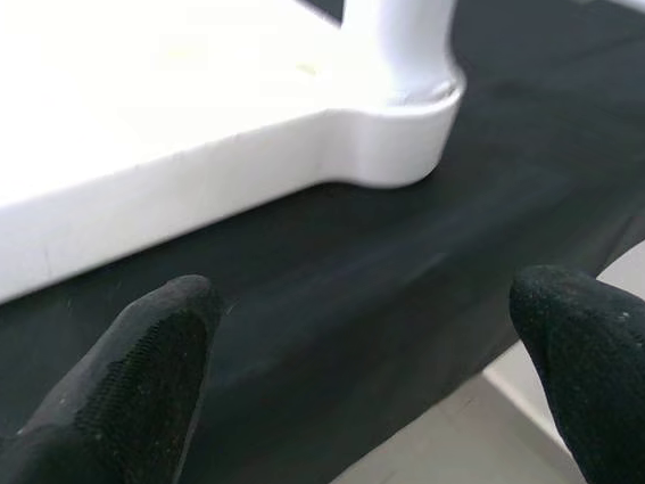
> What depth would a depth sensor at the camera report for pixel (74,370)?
Approximately 68 mm
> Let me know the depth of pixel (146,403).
Approximately 68 mm
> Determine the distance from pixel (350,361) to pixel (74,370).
Approximately 109 mm
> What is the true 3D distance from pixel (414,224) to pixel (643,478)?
Approximately 136 mm
